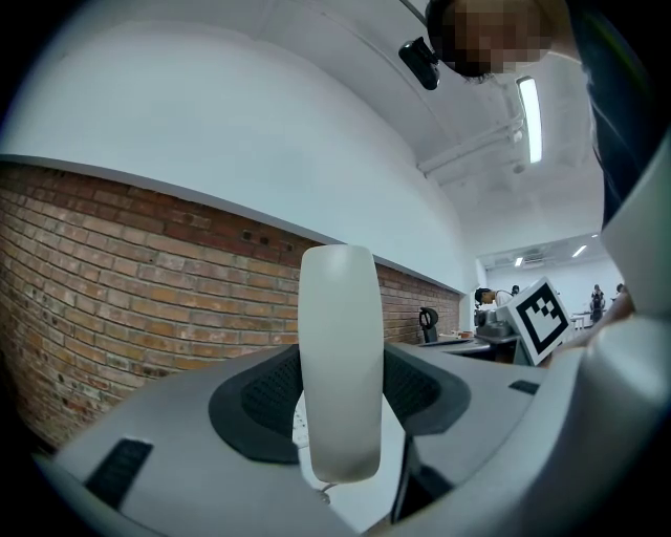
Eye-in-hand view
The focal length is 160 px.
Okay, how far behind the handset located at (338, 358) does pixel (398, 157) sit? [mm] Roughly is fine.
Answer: around 1215 mm
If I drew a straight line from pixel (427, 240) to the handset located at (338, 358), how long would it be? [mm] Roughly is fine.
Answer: around 1549 mm
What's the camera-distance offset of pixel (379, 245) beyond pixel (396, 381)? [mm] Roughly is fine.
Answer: around 811 mm
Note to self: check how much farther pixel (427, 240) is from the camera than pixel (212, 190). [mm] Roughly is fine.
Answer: around 941 mm
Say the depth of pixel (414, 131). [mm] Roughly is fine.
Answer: around 1398 mm
